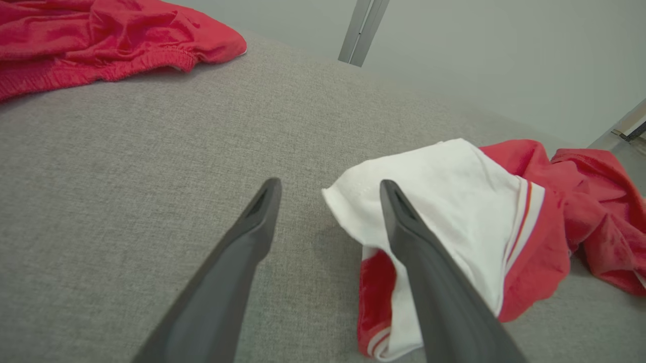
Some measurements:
Please tell me the depth of pixel <356, 33> as seen from the camera. 65.4 cm, roughly.
Range to pixel <348, 222>? The depth is 12.5 cm.
Camera-to-pixel <244, 69> range? Its depth is about 26.9 cm.
From the viewpoint of this shot, is pixel <92, 121> under 10 cm away? Write 1 for yes and 0 for no. 0
